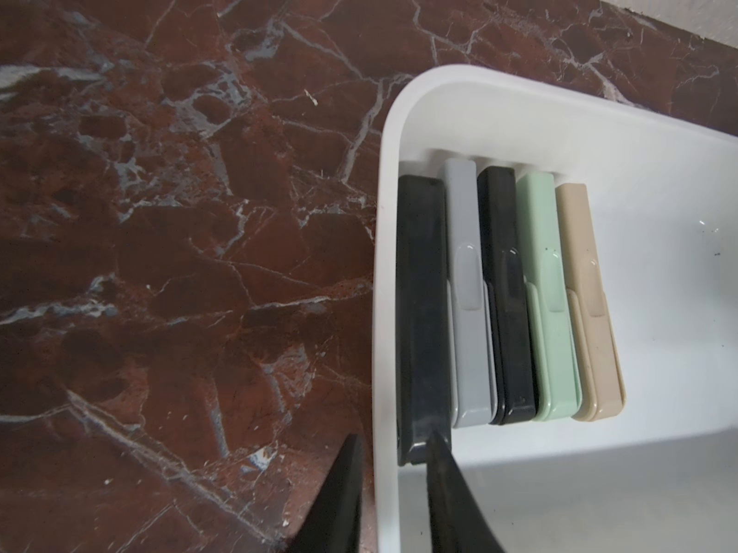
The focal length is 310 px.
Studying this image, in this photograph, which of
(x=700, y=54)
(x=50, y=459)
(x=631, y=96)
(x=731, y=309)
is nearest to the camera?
(x=50, y=459)

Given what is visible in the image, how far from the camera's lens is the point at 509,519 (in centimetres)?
18.1

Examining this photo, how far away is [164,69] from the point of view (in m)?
0.189

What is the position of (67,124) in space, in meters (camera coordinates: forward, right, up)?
(0.174, -0.155, 0.074)

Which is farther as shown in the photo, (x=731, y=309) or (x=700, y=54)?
(x=700, y=54)

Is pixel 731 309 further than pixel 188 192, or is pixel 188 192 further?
pixel 731 309

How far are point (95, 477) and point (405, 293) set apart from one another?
16.2cm

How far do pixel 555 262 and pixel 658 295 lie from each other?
0.459ft

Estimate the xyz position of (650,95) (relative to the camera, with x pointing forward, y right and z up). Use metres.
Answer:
(0.286, 0.282, 0.170)

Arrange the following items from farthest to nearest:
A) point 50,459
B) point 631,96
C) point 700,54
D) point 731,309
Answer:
1. point 700,54
2. point 631,96
3. point 731,309
4. point 50,459

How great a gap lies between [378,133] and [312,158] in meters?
0.050

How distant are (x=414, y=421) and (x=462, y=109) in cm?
15.5

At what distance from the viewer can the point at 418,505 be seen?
0.173 m

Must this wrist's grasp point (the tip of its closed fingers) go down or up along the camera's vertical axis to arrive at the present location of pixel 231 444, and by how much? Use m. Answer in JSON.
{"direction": "down", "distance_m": 0.030}

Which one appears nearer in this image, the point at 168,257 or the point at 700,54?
the point at 168,257

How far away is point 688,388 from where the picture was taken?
228 mm

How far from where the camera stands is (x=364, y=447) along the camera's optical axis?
0.176 metres

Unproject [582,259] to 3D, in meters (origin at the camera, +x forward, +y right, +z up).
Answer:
(0.185, 0.135, 0.010)

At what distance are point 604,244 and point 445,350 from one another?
17.6cm

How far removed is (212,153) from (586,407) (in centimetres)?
26.1

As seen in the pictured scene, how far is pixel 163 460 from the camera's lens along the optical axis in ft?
0.517

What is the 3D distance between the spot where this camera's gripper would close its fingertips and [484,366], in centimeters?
8.7

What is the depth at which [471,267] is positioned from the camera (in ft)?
0.553

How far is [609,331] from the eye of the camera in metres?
0.182

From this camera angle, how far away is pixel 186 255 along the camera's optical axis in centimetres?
17.5

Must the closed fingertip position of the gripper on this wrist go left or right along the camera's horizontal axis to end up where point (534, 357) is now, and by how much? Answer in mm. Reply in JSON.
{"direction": "right", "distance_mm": 88}

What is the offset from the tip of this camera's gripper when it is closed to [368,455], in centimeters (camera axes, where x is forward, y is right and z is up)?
(8.1, -0.8, -4.5)
